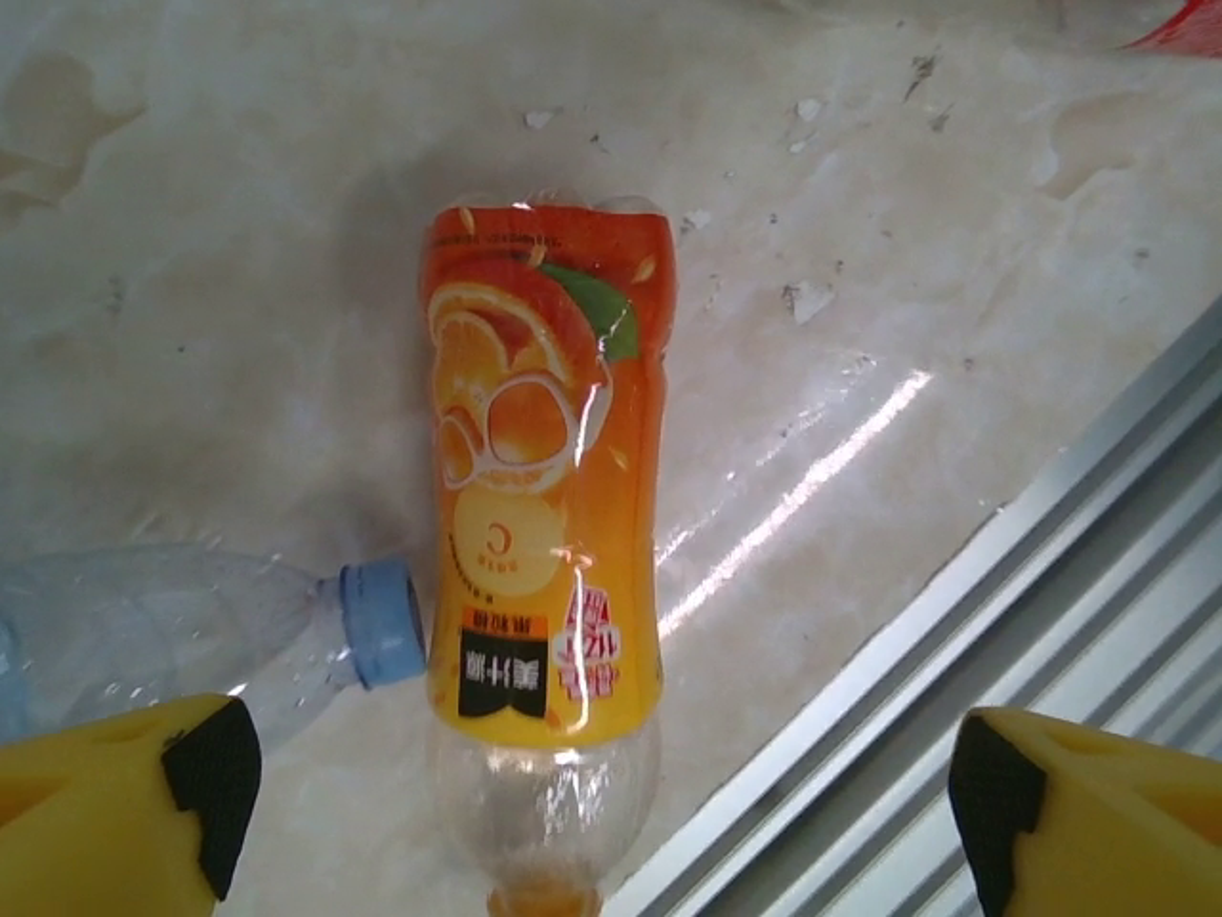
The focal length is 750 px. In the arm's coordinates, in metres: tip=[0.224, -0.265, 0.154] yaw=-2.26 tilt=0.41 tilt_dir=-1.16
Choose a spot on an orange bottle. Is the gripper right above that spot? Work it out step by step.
Orange bottle: pixel (547, 554)
Going straight down, the gripper lands at: (537, 585)
Error right in the picture ≈ 0.003 m
Error up in the picture ≈ 0.008 m
Picture right, in the arm's axes = (cos(yaw), sin(yaw)) = (cos(-2.26), sin(-2.26)) = (-0.636, -0.772)
Picture up, in the arm's axes = (-sin(yaw), cos(yaw)) = (0.772, -0.636)
Move = error right × picture right + error up × picture up = 0.003 × (-0.636, -0.772) + 0.008 × (0.772, -0.636) = (0.004, -0.007) m
Target = tip + move = (0.224, -0.265) + (0.004, -0.007) = (0.228, -0.272) m
Length of the move = √(0.004² + (-0.007)²) = 0.008 m
Lined up (within 0.02 m)? 0.008 < 0.02, so yes
